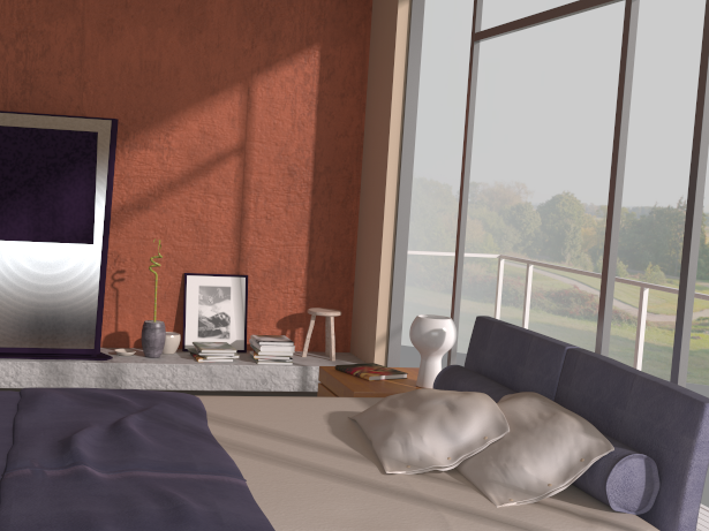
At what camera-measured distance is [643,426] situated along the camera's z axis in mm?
3342

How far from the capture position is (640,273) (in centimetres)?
2286

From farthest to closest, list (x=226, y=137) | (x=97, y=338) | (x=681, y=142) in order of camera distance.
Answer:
(x=681, y=142), (x=226, y=137), (x=97, y=338)

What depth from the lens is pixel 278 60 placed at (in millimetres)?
7245

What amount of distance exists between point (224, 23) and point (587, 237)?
17284 mm

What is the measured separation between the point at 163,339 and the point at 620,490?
4200 millimetres

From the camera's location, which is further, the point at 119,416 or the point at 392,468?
the point at 119,416

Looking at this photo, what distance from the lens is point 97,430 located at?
11.5 feet

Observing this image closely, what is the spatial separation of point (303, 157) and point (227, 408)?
3472mm

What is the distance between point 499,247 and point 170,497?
2157 centimetres

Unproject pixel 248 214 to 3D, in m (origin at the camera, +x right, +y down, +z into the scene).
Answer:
(-0.76, -0.36, 7.29)

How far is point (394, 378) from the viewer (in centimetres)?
511

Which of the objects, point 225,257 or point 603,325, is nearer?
point 603,325

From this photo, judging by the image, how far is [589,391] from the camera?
368 centimetres

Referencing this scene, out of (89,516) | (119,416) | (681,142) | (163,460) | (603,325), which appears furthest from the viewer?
(681,142)

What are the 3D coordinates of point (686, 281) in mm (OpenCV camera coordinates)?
(1246, 61, 3964)

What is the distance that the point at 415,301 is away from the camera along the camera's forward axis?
2490 cm

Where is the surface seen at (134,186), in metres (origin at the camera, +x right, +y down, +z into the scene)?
(-1.53, -0.55, 7.03)

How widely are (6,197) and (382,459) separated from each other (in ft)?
12.7

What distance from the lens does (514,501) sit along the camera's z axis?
3.16 meters

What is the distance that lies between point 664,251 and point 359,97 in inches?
654

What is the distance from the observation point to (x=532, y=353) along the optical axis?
413 centimetres

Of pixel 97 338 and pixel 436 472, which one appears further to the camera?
pixel 97 338
